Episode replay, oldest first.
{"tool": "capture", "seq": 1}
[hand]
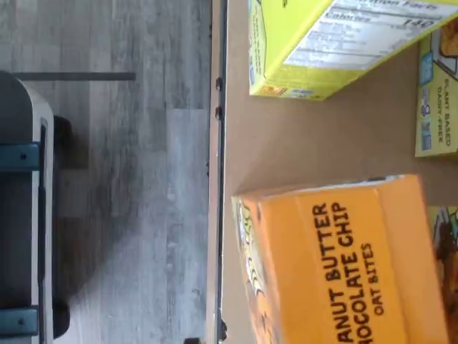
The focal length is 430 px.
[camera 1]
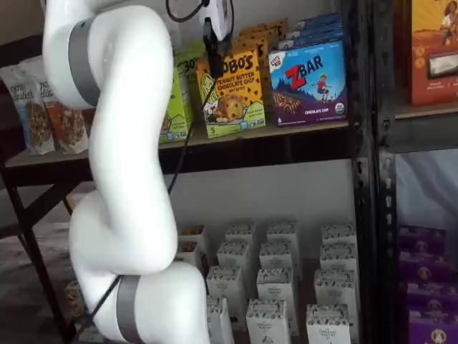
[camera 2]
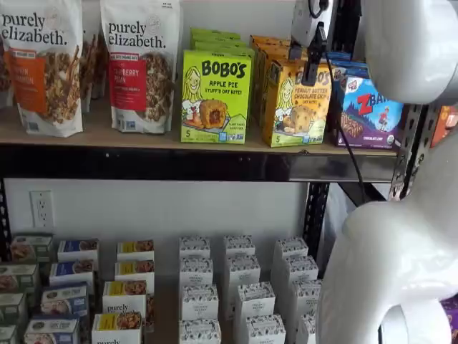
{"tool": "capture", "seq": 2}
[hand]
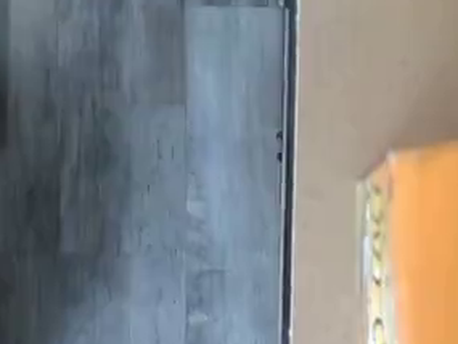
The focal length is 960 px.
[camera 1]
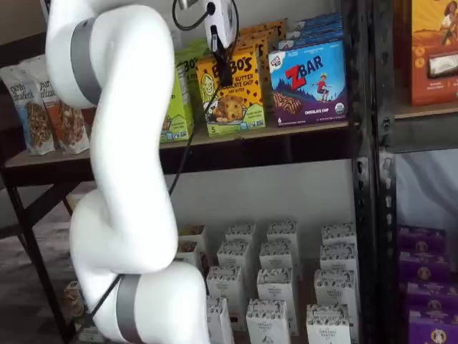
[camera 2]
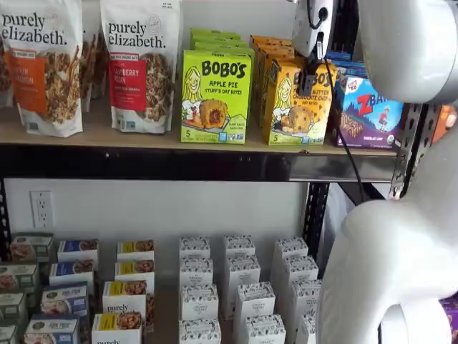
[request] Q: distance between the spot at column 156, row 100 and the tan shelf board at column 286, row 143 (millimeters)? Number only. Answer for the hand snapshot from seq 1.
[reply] 772
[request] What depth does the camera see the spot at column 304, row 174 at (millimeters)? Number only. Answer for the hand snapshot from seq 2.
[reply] 257
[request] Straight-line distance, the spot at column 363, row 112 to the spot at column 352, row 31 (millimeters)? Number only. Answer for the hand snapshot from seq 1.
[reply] 125
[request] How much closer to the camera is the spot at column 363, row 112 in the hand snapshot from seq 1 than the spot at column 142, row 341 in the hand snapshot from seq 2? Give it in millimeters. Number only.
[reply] 700
